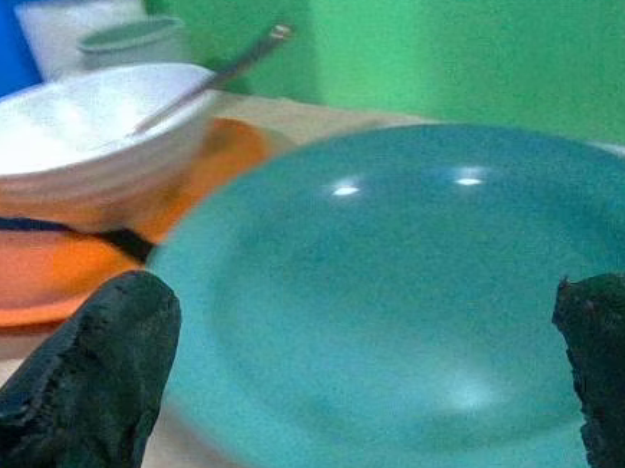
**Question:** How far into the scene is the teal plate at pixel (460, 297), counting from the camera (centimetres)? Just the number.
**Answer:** 24.2

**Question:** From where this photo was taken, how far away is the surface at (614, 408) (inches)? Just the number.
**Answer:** 3.2

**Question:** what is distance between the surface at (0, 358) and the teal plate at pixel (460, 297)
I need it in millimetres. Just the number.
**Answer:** 215

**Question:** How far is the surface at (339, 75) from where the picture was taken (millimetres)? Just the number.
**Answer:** 460

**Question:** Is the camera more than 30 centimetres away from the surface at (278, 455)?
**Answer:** No.

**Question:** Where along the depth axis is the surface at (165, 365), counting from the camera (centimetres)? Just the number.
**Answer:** 8.7

